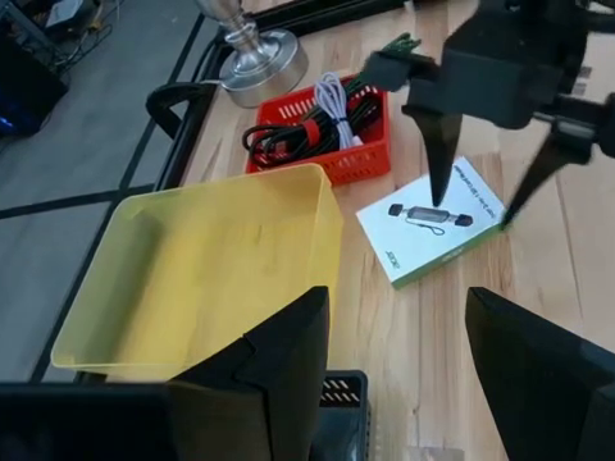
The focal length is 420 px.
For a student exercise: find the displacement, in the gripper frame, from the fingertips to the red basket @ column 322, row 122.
5.5 centimeters to the left; 1.7 centimeters up; 36.1 centimeters forward.

